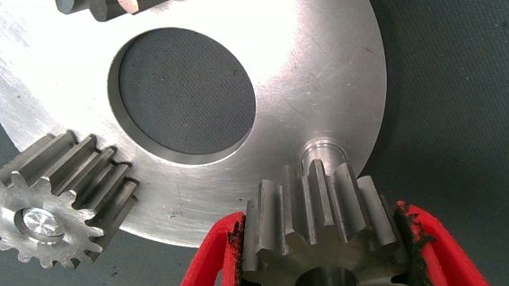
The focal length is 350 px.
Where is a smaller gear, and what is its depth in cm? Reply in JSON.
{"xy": [66, 197], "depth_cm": 10.4}
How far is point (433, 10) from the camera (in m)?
0.109
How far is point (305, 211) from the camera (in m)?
0.084
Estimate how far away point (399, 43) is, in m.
0.113
